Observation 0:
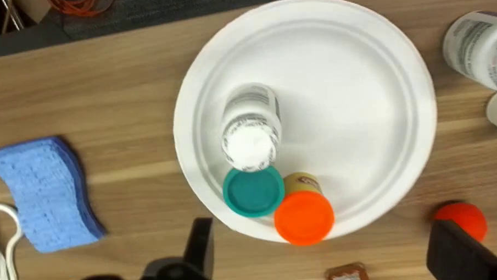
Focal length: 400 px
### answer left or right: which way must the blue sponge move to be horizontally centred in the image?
right

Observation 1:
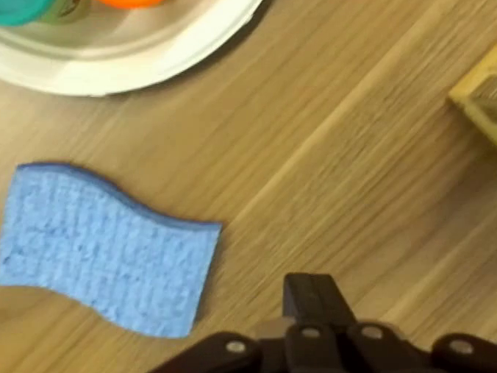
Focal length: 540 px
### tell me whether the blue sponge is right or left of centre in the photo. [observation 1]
left

